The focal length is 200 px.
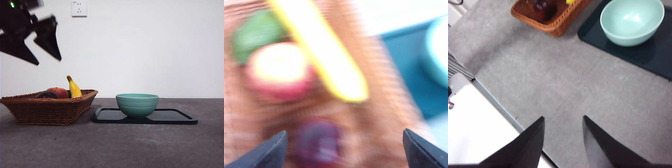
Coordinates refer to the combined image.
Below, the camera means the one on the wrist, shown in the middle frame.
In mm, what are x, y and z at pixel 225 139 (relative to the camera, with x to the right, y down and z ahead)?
(-109, 55, 208)

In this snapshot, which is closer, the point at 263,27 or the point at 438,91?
the point at 263,27

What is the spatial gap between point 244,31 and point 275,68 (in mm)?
79

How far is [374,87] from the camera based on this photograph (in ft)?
0.823

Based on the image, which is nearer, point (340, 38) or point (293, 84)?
point (293, 84)

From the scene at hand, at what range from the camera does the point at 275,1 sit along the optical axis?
27.2 centimetres

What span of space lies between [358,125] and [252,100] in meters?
0.144

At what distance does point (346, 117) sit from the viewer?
27.8 centimetres

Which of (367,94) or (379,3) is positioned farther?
(379,3)

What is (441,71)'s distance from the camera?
0.293m

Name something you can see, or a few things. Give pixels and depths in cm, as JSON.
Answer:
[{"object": "basket", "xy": [387, 109], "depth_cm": 23.6}, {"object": "plum", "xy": [316, 146], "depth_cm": 19.9}]

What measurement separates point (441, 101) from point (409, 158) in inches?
8.88

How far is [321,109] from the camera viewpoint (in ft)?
0.921

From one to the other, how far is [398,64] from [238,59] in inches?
9.11

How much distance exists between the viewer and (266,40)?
270 mm

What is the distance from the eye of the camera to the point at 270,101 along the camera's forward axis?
0.245m

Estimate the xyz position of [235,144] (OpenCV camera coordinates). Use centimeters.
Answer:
(-10.4, 6.3, 21.9)

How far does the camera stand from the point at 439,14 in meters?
0.383
